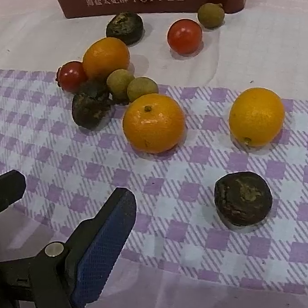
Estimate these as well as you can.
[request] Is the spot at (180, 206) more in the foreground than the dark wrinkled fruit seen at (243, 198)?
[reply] No
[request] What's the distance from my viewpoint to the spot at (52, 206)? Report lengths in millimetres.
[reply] Roughly 206 mm from the viewpoint.
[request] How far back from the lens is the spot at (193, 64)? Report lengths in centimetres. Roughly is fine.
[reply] Somewhere near 23 cm.
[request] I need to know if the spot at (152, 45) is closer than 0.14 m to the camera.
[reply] No
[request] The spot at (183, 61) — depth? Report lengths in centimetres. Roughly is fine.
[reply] About 24 cm from the camera.
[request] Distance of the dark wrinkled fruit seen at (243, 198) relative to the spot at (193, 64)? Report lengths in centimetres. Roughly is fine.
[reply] I get 13 cm.
